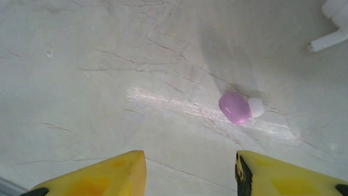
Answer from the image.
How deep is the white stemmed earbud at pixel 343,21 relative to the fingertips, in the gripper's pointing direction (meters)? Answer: Roughly 0.048 m ahead of the tips.
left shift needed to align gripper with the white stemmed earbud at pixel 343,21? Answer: No.
